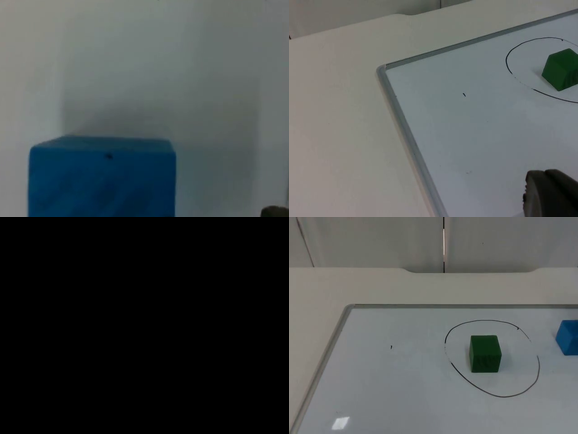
1. 30 centimetres — is the blue cube seen at (102, 201) closer than that to the camera? Write 1 for yes and 0 for no.
1
2. At what distance from the camera does the spot at pixel (224, 208) appear in cm?
17.5 centimetres
3. Taking depth into account, what's the distance between the spot at pixel (133, 64) and the blue cube seen at (102, 201) in cm?
7.6 centimetres
